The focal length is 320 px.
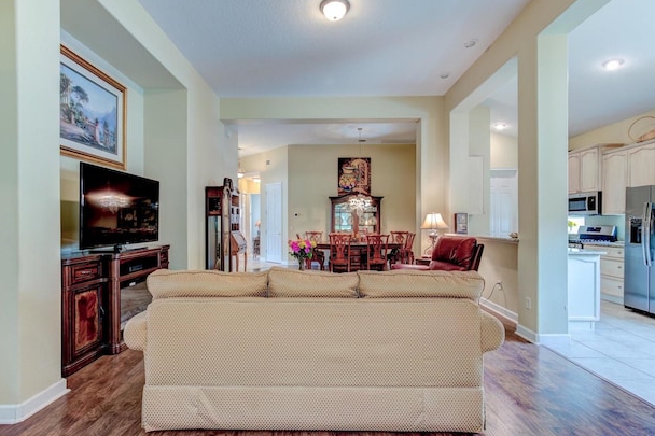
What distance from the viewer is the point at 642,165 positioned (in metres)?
4.47

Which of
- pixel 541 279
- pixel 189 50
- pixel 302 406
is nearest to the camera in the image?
pixel 302 406

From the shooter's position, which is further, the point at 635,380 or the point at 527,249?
the point at 527,249

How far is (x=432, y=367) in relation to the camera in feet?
5.61

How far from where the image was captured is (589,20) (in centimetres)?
324

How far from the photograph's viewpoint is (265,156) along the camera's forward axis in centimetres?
919

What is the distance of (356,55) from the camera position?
3.98m

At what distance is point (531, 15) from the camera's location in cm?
306

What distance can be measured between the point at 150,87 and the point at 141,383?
3447mm

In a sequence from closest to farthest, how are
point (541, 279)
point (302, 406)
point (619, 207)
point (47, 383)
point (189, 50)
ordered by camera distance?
point (302, 406) < point (47, 383) < point (541, 279) < point (189, 50) < point (619, 207)

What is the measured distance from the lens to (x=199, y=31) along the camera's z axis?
346 centimetres

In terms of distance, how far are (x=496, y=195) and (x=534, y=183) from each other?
3880mm

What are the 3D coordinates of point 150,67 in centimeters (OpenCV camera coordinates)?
(-196, -167, 348)

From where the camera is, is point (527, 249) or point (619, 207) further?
point (619, 207)

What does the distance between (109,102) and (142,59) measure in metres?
0.61

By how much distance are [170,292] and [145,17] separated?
2.89 meters

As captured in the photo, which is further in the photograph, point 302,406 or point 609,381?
point 609,381

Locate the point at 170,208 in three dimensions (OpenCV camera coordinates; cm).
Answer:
(-203, -13, 408)

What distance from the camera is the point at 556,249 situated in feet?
9.80

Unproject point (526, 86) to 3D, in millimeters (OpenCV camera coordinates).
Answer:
(1969, -1303, 3164)

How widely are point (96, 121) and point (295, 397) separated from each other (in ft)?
11.0

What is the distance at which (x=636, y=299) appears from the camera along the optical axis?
13.6 ft

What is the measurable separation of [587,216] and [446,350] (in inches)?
222
